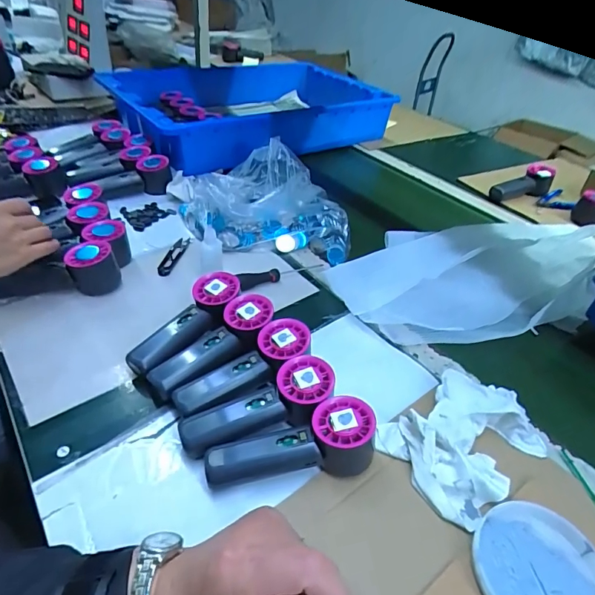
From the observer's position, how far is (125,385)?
0.461m

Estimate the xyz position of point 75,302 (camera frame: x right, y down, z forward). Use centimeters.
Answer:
(-29.3, 0.6, 56.0)

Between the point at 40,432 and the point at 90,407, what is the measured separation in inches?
1.90

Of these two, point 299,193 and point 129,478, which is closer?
point 129,478

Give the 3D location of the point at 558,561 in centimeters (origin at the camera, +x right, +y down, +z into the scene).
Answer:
(21.6, 21.8, 35.1)

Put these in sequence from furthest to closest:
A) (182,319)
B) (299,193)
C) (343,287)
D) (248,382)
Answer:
1. (299,193)
2. (343,287)
3. (182,319)
4. (248,382)

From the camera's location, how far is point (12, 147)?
78.5cm

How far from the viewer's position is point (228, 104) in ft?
3.934

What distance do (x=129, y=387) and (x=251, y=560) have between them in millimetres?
279

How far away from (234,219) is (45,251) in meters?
0.280

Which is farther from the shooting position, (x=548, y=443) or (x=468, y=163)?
(x=468, y=163)

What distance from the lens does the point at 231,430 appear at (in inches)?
15.67

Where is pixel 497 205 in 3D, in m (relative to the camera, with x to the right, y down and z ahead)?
(0.432, -0.198, 0.917)

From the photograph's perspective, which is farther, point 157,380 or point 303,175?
point 303,175

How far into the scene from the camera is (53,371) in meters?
0.477

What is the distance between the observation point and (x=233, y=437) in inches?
15.64

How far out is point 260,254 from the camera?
0.675m

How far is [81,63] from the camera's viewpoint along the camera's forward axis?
1.196m

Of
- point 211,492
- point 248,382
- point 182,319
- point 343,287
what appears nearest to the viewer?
point 211,492

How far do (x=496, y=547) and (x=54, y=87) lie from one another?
4.502ft

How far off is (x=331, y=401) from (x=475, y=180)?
828 millimetres

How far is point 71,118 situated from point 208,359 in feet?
3.098

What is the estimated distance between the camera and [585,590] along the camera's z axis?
335 millimetres
